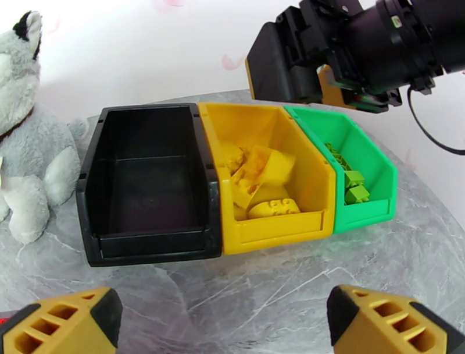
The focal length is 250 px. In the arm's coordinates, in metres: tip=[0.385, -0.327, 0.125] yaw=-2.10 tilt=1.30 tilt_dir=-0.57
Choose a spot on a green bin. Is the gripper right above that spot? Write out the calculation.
Green bin: pixel (323, 127)
Where the gripper would land: (207, 343)
Offset right in the image ≈ 0.163 m
Offset up in the image ≈ 0.283 m
Image right, in the arm's axes = (cos(yaw), sin(yaw)) = (cos(-2.10), sin(-2.10)) = (-0.505, -0.863)
Image up, in the arm's axes = (-sin(yaw), cos(yaw)) = (0.863, -0.505)
Move = offset right · image right + offset up · image up = 0.163 · (-0.505, -0.863) + 0.283 · (0.863, -0.505) = (0.162, -0.284) m
New position = tip + move = (0.385, -0.327) + (0.162, -0.284) = (0.547, -0.611) m
Distance to move = √(0.162² + (-0.284)²) = 0.327 m
Lined up (within 0.02 m)? 0.327 ≥ 0.02, so no
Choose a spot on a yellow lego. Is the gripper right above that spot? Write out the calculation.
Yellow lego: pixel (273, 208)
Where the gripper would land: (207, 343)
Offset right in the image ≈ 0.063 m
Offset up in the image ≈ 0.136 m
Image right, in the arm's axes = (cos(yaw), sin(yaw)) = (cos(-2.10), sin(-2.10)) = (-0.505, -0.863)
Image up, in the arm's axes = (-sin(yaw), cos(yaw)) = (0.863, -0.505)
Move = offset right · image right + offset up · image up = 0.063 · (-0.505, -0.863) + 0.136 · (0.863, -0.505) = (0.086, -0.123) m
New position = tip + move = (0.385, -0.327) + (0.086, -0.123) = (0.471, -0.450) m
Distance to move = √(0.086² + (-0.123)²) = 0.150 m
Lined up (within 0.02 m)? 0.150 ≥ 0.02, so no
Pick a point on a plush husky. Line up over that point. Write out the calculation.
Plush husky: pixel (39, 159)
Where the gripper would land: (207, 343)
Offset right in the image ≈ -0.187 m
Offset up in the image ≈ 0.124 m
Image right, in the arm's axes = (cos(yaw), sin(yaw)) = (cos(-2.10), sin(-2.10)) = (-0.505, -0.863)
Image up, in the arm's axes = (-sin(yaw), cos(yaw)) = (0.863, -0.505)
Move = offset right · image right + offset up · image up = -0.187 · (-0.505, -0.863) + 0.124 · (0.863, -0.505) = (0.201, 0.099) m
New position = tip + move = (0.385, -0.327) + (0.201, 0.099) = (0.586, -0.228) m
Distance to move = √(0.201² + 0.099²) = 0.224 m
Lined up to begin with (within 0.02 m)? 0.224 ≥ 0.02, so no
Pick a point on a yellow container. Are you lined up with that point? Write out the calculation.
Yellow container: pixel (244, 126)
Where the gripper would land: (207, 343)
Offset right in the image ≈ 0.034 m
Offset up in the image ≈ 0.254 m
Image right, in the arm's axes = (cos(yaw), sin(yaw)) = (cos(-2.10), sin(-2.10)) = (-0.505, -0.863)
Image up, in the arm's axes = (-sin(yaw), cos(yaw)) = (0.863, -0.505)
Move = offset right · image right + offset up · image up = 0.034 · (-0.505, -0.863) + 0.254 · (0.863, -0.505) = (0.202, -0.158) m
New position = tip + move = (0.385, -0.327) + (0.202, -0.158) = (0.587, -0.485) m
Distance to move = √(0.202² + (-0.158)²) = 0.256 m
Lined up (within 0.02 m)? 0.256 ≥ 0.02, so no
